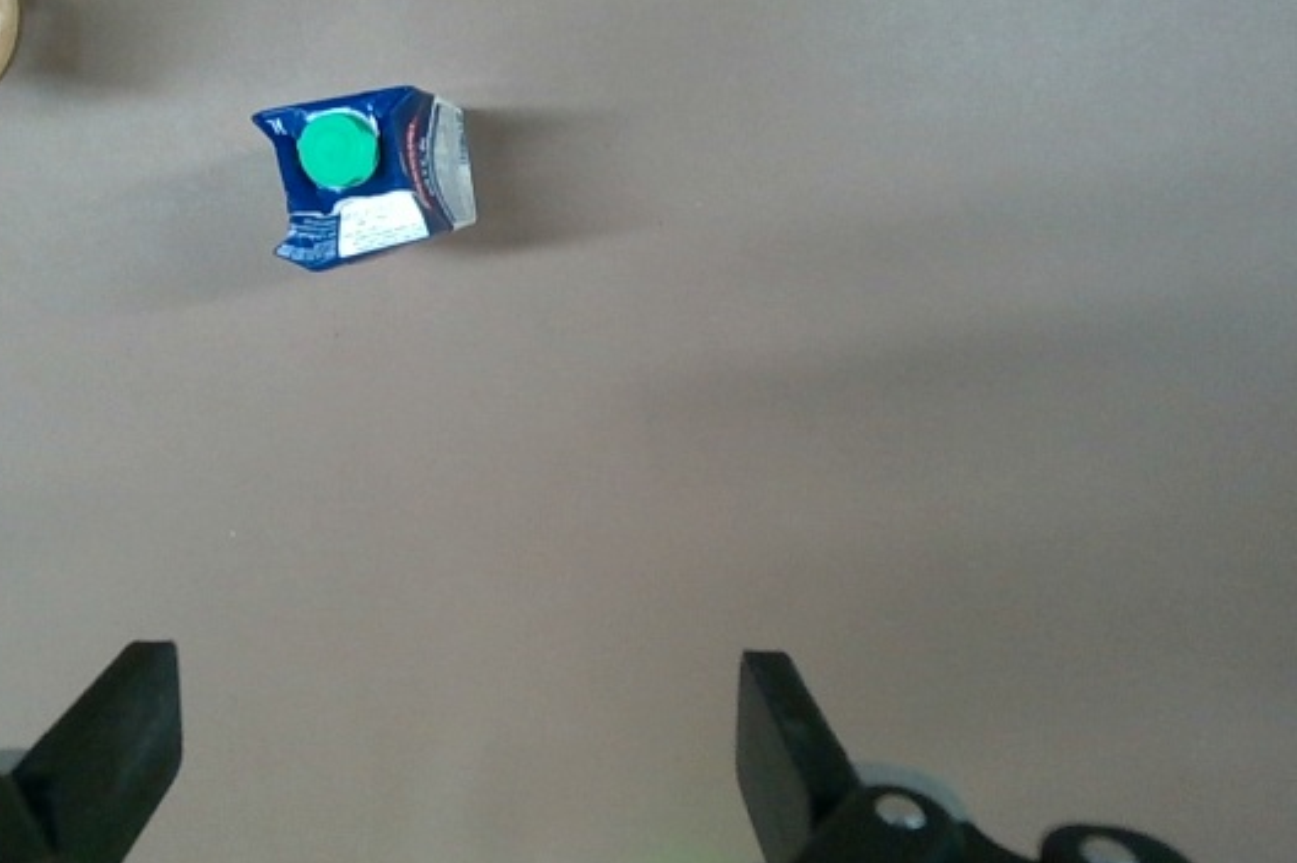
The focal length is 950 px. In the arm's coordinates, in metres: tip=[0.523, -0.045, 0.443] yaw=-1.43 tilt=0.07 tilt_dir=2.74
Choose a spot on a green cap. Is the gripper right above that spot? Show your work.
Green cap: pixel (342, 150)
Spot straight below the gripper: (529, 338)
Gap right in the picture ≈ -0.070 m
Gap up in the picture ≈ 0.108 m
Picture right, in the arm's axes = (cos(yaw), sin(yaw)) = (cos(-1.43), sin(-1.43)) = (0.140, -0.990)
Picture up, in the arm's axes = (-sin(yaw), cos(yaw)) = (0.990, 0.140)
Move = gap right × picture right + gap up × picture up = -0.070 × (0.140, -0.990) + 0.108 × (0.990, 0.140) = (0.097, 0.084) m
Target = tip + move = (0.523, -0.045) + (0.097, 0.084) = (0.620, 0.039) m
Distance to move = √(0.097² + 0.084²) = 0.128 m
Lined up (within 0.02 m)? 0.128 ≥ 0.02, so no
